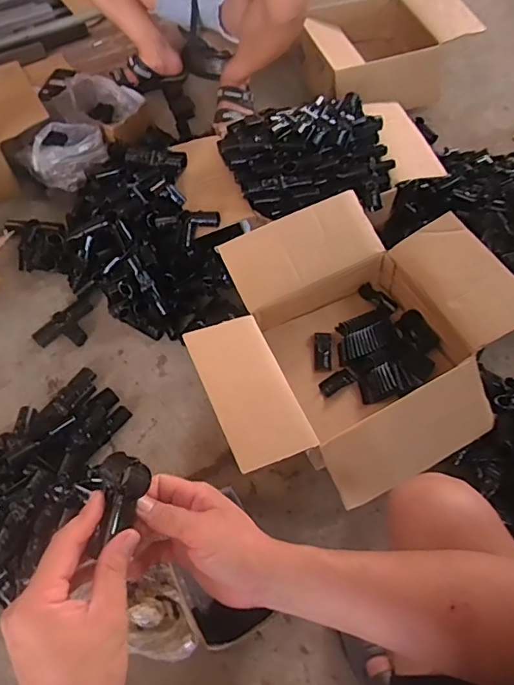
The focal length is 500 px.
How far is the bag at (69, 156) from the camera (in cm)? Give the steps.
Edge pixels: (30, 156), (108, 156)
Physical span ≈ 18.4 cm
Span in pixels = 108 - 30 = 78 px
Distance from the camera = focal length × physical span / span in pixels = 500 × 18.4 / 78 = 117.9 cm
